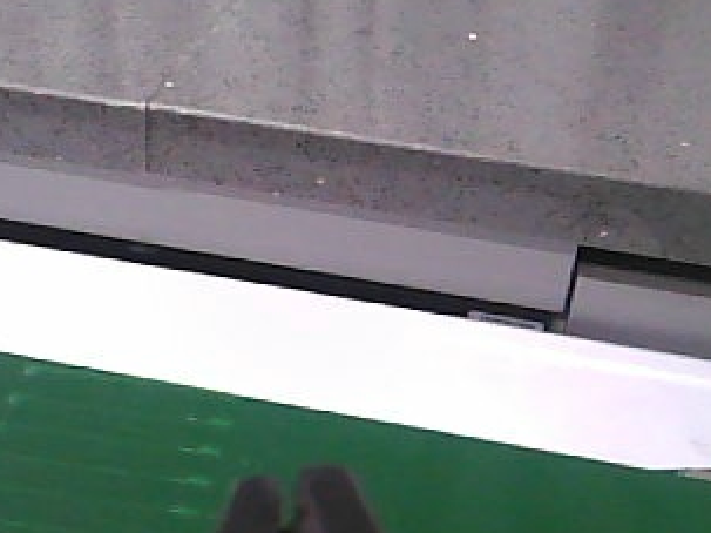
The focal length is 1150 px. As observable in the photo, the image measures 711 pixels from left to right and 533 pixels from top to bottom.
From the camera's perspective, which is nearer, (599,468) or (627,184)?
(599,468)

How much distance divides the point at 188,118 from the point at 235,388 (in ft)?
0.447

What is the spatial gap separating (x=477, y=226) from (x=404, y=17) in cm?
19.0

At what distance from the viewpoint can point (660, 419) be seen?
55.5cm

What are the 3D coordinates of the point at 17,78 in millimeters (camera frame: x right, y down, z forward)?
(-172, -96, 578)

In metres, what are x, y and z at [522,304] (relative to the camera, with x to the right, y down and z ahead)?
(0.086, 0.019, 0.608)

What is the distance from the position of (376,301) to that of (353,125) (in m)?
0.102

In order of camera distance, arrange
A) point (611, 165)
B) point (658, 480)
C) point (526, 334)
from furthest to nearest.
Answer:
1. point (526, 334)
2. point (611, 165)
3. point (658, 480)

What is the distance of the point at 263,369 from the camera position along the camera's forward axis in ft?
1.806

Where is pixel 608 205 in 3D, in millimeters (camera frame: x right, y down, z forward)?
(120, -29, 558)

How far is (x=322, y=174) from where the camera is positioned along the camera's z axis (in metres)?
0.572

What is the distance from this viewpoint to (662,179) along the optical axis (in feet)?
1.820

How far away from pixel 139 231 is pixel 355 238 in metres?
0.117

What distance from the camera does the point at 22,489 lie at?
0.373 m

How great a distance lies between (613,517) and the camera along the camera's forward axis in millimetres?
391

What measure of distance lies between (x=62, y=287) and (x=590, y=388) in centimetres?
26.9

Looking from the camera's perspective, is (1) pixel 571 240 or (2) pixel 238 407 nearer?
(2) pixel 238 407

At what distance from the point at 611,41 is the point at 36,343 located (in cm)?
38.7

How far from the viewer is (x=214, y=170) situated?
1.902 feet

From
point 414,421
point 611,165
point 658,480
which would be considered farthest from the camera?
point 611,165

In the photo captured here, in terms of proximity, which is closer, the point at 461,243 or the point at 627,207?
the point at 627,207

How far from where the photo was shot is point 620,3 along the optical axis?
77.0cm

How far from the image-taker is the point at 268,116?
0.573m
